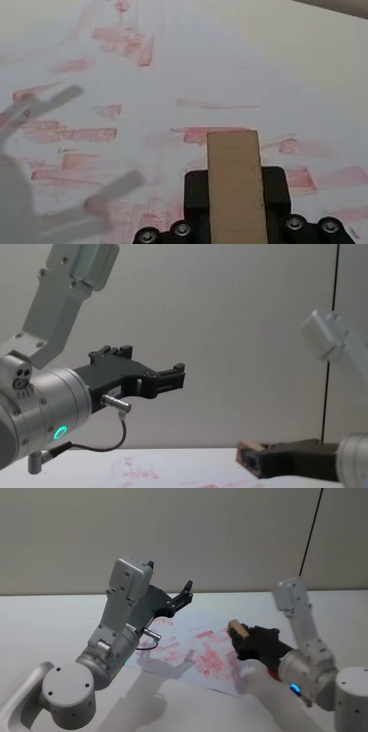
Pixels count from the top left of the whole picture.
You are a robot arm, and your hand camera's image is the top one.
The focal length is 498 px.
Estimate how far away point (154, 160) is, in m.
0.303
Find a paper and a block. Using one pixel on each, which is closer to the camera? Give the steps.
Paper: at (136, 82), depth ≈ 34.9 cm
Block: at (234, 209), depth ≈ 15.0 cm
Depths: 15.0 < 34.9
Answer: block
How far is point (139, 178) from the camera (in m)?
0.294
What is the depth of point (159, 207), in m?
0.280
